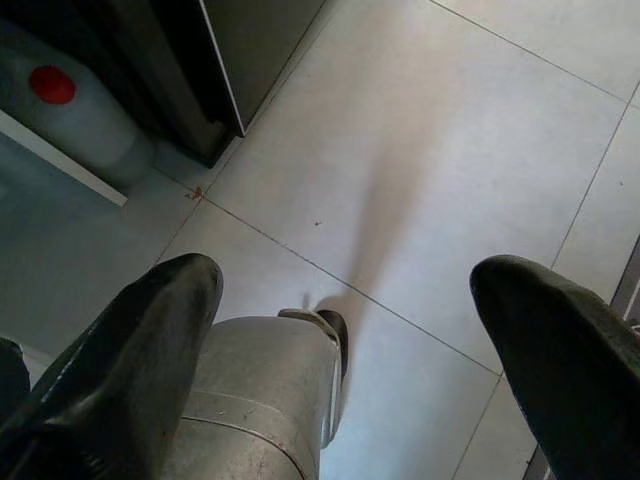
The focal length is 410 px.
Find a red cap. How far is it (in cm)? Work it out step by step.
Position in the image: (50, 82)
Edge pixels: (39, 97), (64, 73)
Span in pixels = √((64 − 39)² + (97 − 73)²) = 35 px
Real span ≈ 4.1 cm
Depth = focal length × real span / span in pixels = 410 × 4.1 / 35 = 48.0 cm
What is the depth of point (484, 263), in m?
0.100
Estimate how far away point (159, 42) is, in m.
0.440
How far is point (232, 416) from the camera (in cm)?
13.0
